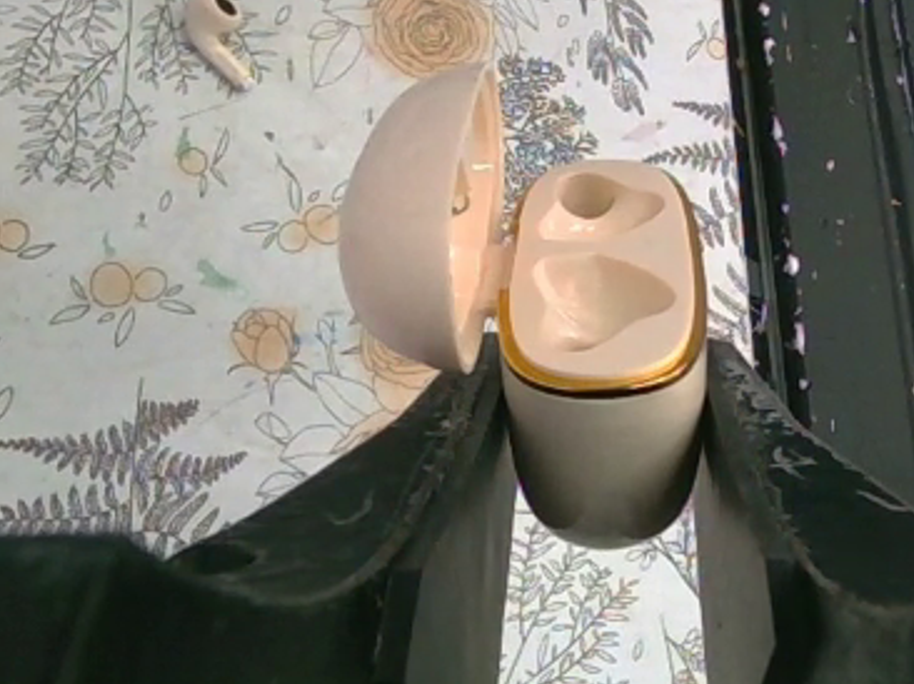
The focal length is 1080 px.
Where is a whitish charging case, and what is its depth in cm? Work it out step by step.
Location: (588, 290)
Opposite edges: (388, 111), (695, 445)
Size in pixels = √((695 − 388)² + (445 − 111)²) = 454 px
Actual size ≈ 5.1 cm
Distance = focal length × actual size / size in pixels = 1080 × 5.1 / 454 = 12.1 cm
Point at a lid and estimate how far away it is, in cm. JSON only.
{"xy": [425, 178], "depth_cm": 11.4}
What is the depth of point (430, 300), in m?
0.110
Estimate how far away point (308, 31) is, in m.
0.342
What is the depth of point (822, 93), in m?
0.401
